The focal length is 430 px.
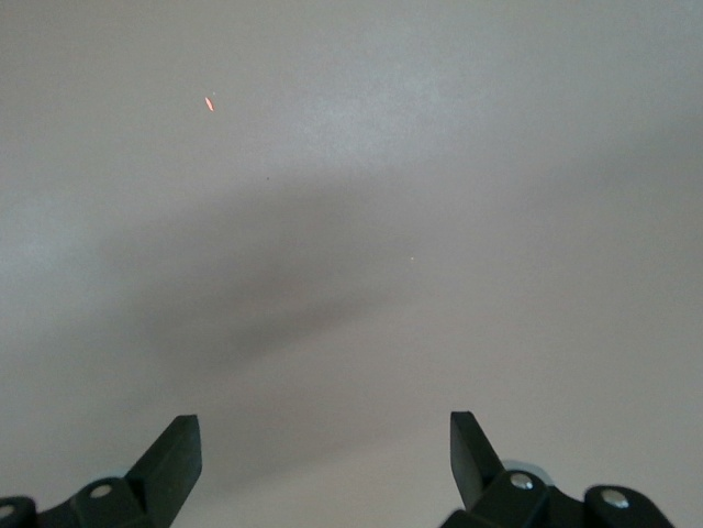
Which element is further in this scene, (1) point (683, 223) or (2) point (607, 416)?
(2) point (607, 416)

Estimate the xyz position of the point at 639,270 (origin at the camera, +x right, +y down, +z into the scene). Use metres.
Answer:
(0.289, 0.004, 0.426)

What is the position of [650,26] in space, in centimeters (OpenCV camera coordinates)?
(26.2, -21.0, 37.2)

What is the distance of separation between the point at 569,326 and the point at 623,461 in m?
0.188

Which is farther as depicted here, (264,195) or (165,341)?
(165,341)

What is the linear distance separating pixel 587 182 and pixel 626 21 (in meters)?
0.139

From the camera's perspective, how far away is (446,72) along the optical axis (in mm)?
370

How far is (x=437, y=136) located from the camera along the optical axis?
0.383m

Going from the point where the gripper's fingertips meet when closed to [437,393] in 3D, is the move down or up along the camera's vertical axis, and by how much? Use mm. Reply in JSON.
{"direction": "down", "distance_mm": 74}

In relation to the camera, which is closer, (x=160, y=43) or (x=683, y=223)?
(x=160, y=43)

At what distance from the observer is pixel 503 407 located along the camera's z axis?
45.4 centimetres

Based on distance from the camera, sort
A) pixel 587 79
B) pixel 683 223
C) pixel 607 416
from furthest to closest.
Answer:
pixel 607 416, pixel 683 223, pixel 587 79

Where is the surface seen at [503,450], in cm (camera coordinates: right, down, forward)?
(16.5, 20.4, 46.6)

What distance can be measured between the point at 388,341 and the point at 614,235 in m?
0.246

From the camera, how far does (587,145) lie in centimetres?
39.3

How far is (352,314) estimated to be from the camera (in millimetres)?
418

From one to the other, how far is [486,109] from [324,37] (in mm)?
154

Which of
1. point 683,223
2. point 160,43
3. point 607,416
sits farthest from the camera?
point 607,416

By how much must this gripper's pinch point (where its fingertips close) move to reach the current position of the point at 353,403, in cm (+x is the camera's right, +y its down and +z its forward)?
(1.0, 8.3, 27.7)

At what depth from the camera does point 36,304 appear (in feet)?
1.299

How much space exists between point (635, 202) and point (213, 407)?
0.465m

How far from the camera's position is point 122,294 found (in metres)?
0.399

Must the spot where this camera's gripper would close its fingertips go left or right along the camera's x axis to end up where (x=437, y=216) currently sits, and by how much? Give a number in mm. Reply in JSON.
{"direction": "right", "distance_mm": 89}

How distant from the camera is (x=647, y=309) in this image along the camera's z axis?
43.7 centimetres

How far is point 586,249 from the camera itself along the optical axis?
0.417m

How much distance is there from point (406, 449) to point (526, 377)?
14.9 cm

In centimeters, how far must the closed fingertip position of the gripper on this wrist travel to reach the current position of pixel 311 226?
25.2
